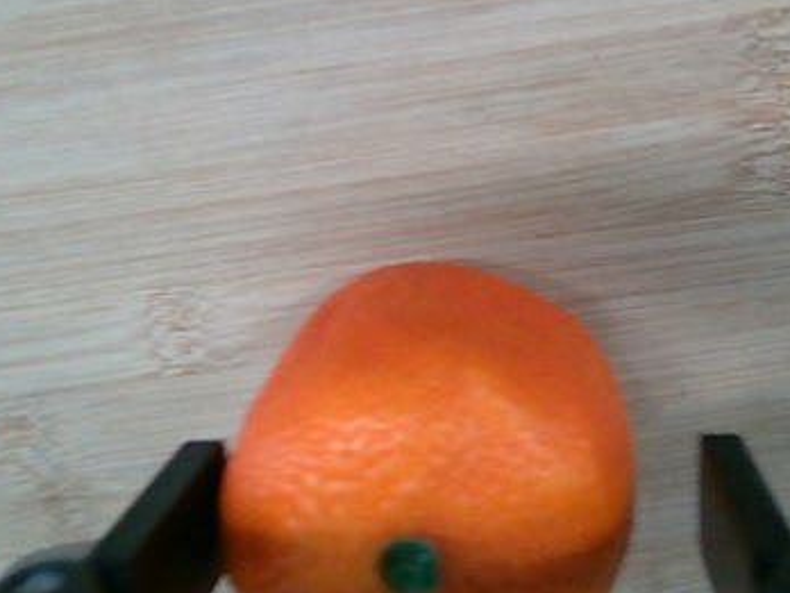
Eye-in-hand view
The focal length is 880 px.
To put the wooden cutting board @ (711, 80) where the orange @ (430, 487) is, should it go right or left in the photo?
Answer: left
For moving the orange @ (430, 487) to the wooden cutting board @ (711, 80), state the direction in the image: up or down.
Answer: up
